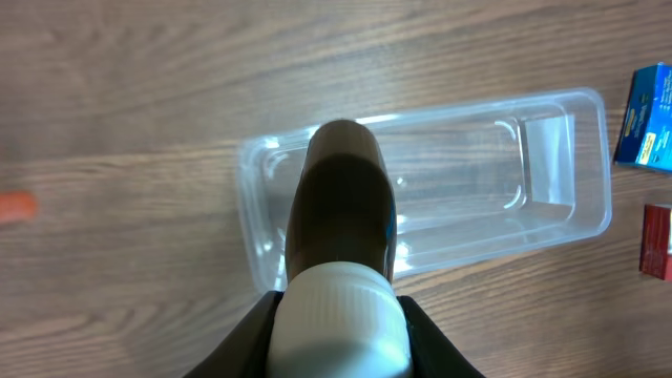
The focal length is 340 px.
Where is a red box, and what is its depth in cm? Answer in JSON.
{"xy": [656, 248], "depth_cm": 41.3}
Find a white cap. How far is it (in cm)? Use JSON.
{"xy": [339, 337], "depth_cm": 6.5}
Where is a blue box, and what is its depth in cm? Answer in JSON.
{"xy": [645, 146], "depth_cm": 38.1}
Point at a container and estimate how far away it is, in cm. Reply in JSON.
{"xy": [498, 163], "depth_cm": 39.3}
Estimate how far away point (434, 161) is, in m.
0.383
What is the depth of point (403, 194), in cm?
38.2
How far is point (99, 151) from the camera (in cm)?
33.8
